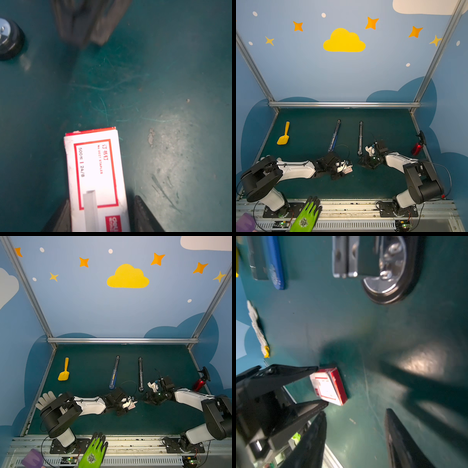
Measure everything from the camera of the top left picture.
How far is the red label at <113, 224> from me, looking through this camera? (Unit: metres)

0.084 metres

Measure the sideways offset of the red label at <113, 224> from the jaws. (Unit: metres)

right 0.008 metres

